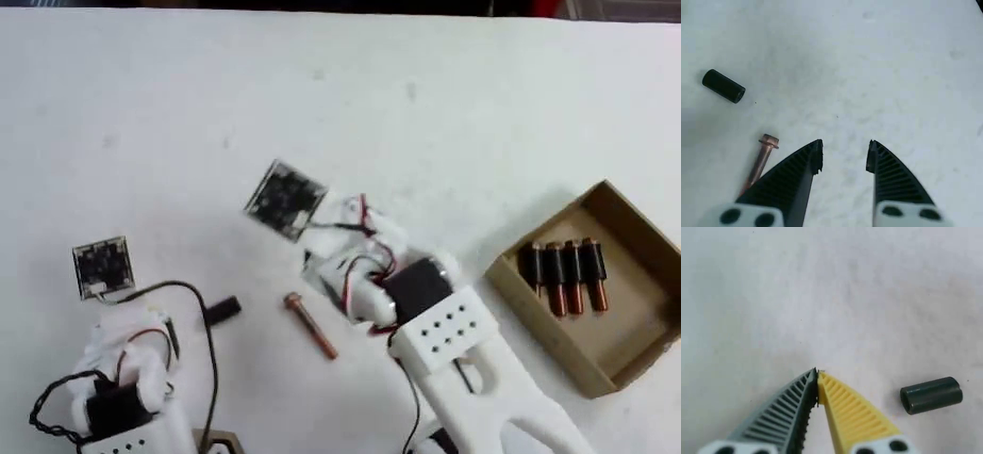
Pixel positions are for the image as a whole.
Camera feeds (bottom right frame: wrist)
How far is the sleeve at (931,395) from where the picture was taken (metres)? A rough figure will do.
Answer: About 0.13 m from the camera.
